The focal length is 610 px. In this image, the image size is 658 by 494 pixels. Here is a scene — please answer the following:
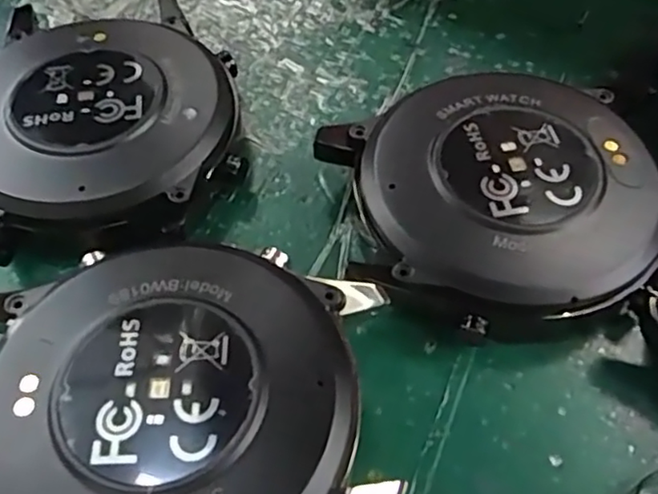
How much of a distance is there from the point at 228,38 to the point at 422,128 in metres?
0.05

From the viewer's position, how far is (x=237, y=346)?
0.07 metres

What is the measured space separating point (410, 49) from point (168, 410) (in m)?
0.09

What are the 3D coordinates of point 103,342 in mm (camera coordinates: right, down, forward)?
(-27, 11, 72)

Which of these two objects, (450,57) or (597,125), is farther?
(450,57)

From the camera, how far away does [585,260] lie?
0.262ft

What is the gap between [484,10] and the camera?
0.13m

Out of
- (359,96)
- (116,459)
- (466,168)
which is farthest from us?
(359,96)

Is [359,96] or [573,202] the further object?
[359,96]

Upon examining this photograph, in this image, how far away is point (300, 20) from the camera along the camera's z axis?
0.414 feet

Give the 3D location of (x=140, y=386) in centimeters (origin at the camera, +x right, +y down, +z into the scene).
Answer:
(-2.2, 1.6, 6.9)

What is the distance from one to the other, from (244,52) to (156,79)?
27 millimetres

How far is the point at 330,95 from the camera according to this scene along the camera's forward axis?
11.4 cm

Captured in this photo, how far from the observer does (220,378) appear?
69mm

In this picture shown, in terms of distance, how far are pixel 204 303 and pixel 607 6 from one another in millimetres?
104

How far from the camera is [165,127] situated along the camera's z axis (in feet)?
0.31

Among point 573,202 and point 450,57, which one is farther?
point 450,57

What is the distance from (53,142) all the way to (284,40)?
51 mm

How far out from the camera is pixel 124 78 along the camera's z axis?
10.0 centimetres

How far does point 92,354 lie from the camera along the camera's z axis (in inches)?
2.81

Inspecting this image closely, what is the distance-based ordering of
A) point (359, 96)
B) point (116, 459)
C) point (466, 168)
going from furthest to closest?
point (359, 96) → point (466, 168) → point (116, 459)

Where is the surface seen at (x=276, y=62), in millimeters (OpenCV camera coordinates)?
(-10, -35, 119)
